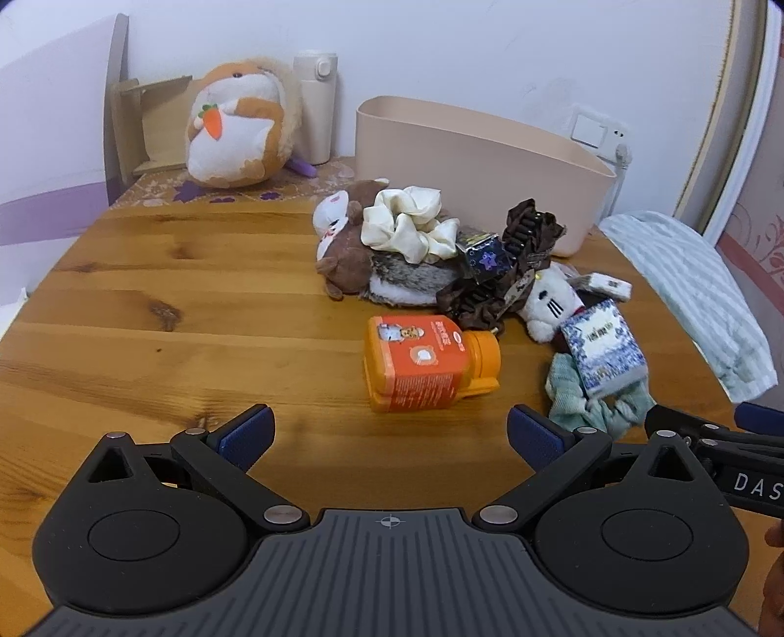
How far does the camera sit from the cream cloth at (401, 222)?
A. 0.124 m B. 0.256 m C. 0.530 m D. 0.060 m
B. 0.256 m

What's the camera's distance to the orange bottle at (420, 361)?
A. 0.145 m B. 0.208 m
B. 0.208 m

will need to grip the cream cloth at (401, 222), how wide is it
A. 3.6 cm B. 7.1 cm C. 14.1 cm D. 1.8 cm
B. 7.1 cm

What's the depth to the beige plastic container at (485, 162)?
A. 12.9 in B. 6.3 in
A. 12.9 in

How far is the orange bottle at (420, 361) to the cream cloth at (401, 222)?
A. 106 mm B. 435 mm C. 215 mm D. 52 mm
A. 106 mm

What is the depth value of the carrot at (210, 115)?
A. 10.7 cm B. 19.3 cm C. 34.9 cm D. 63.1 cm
C. 34.9 cm

